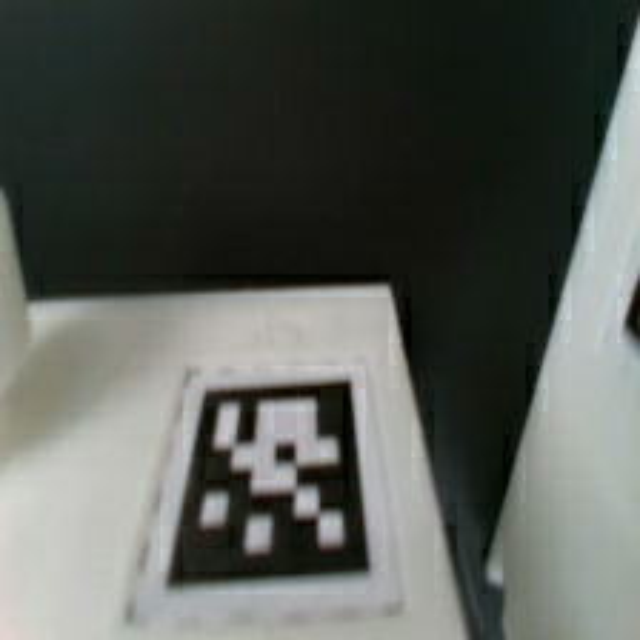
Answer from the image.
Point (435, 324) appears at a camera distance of 90 millimetres.
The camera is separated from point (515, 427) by 95 millimetres.
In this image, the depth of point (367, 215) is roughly 86 millimetres.
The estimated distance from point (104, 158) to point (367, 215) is 49 millimetres.
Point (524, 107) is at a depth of 81 millimetres.
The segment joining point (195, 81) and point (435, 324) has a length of 52 millimetres.
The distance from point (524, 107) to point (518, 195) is 9 millimetres.
